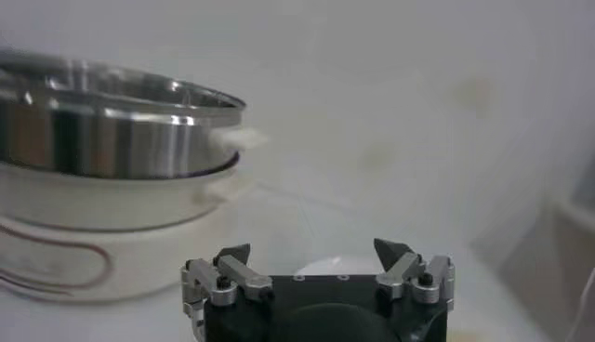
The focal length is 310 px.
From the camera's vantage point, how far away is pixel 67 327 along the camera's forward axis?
10.67 inches

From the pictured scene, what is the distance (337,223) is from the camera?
2.289 ft

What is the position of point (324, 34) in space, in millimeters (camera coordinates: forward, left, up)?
(625, -51, 291)

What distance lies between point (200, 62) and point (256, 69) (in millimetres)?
126

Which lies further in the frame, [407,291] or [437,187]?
[437,187]

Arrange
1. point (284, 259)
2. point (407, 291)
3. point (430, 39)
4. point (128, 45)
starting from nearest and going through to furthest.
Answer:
point (407, 291) < point (284, 259) < point (430, 39) < point (128, 45)

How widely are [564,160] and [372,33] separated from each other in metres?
0.46

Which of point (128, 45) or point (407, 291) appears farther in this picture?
point (128, 45)

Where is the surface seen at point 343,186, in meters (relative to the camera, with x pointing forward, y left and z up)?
(0.695, -0.099, -0.022)

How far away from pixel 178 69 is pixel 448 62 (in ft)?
1.87

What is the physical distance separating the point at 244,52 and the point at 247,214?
13.54 inches

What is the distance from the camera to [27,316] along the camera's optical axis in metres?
0.26

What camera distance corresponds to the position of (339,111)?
66.8cm

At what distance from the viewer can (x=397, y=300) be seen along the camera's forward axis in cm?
14.9

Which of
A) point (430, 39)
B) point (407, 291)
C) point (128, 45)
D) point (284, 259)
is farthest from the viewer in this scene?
point (128, 45)

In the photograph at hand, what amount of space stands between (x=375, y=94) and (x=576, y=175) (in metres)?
0.43

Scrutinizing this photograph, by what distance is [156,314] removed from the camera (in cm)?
32.4

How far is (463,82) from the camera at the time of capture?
60.6 cm

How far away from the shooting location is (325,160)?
2.277ft

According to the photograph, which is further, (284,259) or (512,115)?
(512,115)

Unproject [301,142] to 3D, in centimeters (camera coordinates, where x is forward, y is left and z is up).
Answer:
(69.4, -0.4, 7.7)

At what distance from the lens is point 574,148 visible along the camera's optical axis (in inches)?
23.34

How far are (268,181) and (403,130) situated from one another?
0.32 meters
